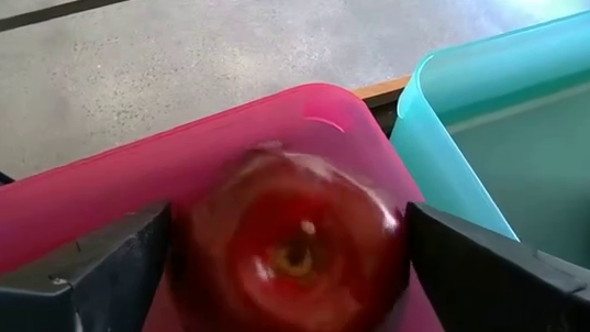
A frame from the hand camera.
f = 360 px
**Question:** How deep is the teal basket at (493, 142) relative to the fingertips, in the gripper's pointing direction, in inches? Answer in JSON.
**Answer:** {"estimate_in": 3.5}

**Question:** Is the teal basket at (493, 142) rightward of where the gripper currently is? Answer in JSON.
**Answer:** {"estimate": true}

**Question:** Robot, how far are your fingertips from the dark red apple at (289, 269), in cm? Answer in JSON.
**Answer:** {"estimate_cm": 2.3}

